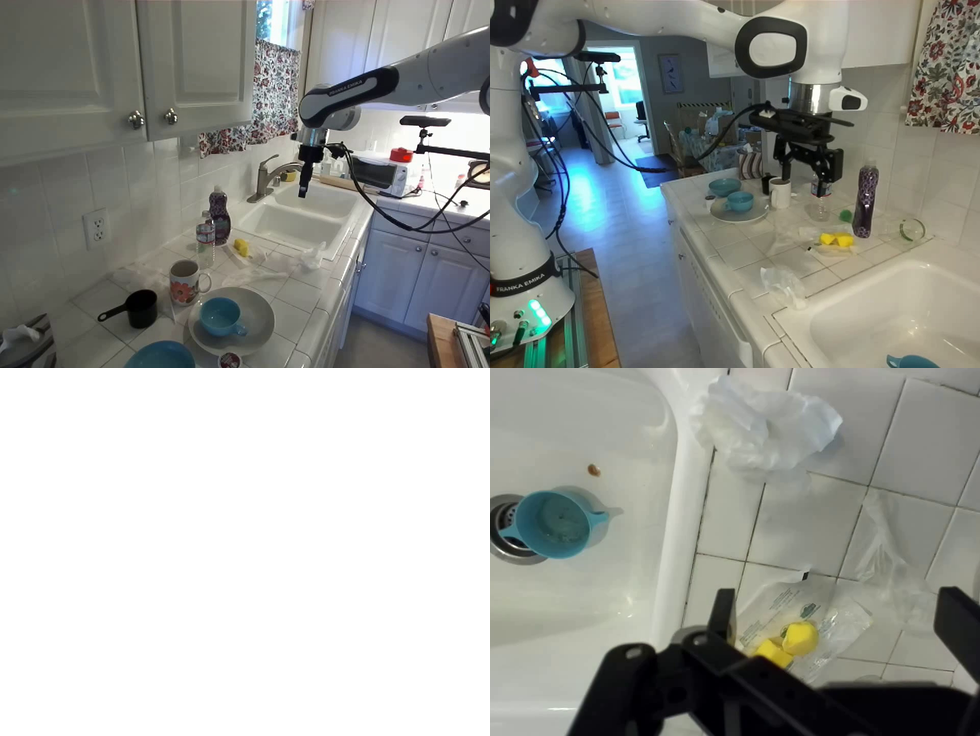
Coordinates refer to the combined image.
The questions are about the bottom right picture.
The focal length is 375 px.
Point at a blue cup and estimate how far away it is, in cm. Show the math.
Location: (559, 525)
Edge pixels: (535, 553), (576, 492)
Span in pixels = √((576 − 535)² + (553 − 492)²) = 73 px
True span ≈ 9.7 cm
Depth = focal length × true span ÷ span in pixels = 375 × 9.7 ÷ 73 = 49.8 cm
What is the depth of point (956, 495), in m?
0.42
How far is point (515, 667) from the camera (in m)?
0.50
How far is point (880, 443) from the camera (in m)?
0.38
